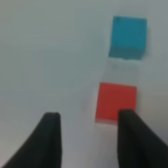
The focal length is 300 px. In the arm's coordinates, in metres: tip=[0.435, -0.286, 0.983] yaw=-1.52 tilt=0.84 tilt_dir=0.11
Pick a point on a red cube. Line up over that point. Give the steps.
Red cube: pixel (115, 101)
Going straight down, the gripper lands at: (85, 167)
Gap right in the image: about 0.032 m
Gap up in the image: about 0.060 m
Image right, in the arm's axes = (cos(yaw), sin(yaw)) = (cos(-1.52), sin(-1.52)) = (0.051, -0.999)
Image up, in the arm's axes = (-sin(yaw), cos(yaw)) = (0.999, 0.051)
Move = gap right * image right + gap up * image up = 0.032 * (0.051, -0.999) + 0.060 * (0.999, 0.051) = (0.062, -0.029) m
Target = tip + move = (0.435, -0.286) + (0.062, -0.029) = (0.497, -0.315) m
Length of the move = sqrt(0.062^2 + (-0.029)^2) = 0.068 m
Lined up before the move (within 0.02 m)? 0.068 >= 0.02, so no
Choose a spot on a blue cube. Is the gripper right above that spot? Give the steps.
Blue cube: pixel (129, 36)
Going straight down, the gripper lands at: (85, 167)
Gap right in the image: about 0.052 m
Gap up in the image: about 0.135 m
Image right, in the arm's axes = (cos(yaw), sin(yaw)) = (cos(-1.52), sin(-1.52)) = (0.051, -0.999)
Image up, in the arm's axes = (-sin(yaw), cos(yaw)) = (0.999, 0.051)
Move = gap right * image right + gap up * image up = 0.052 * (0.051, -0.999) + 0.135 * (0.999, 0.051) = (0.138, -0.045) m
Target = tip + move = (0.435, -0.286) + (0.138, -0.045) = (0.573, -0.331) m
Length of the move = sqrt(0.138^2 + (-0.045)^2) = 0.145 m
Lined up (within 0.02 m)? 0.145 >= 0.02, so no
